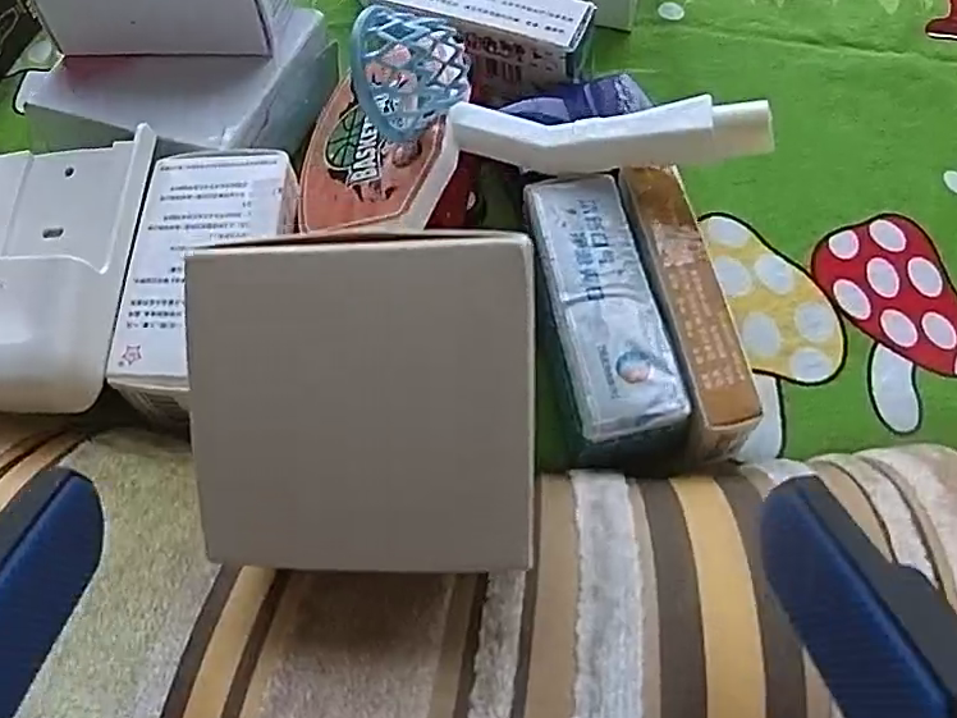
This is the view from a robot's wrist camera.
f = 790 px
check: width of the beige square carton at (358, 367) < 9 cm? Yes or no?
Yes.
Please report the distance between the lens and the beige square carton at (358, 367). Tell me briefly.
11.4 cm, roughly.
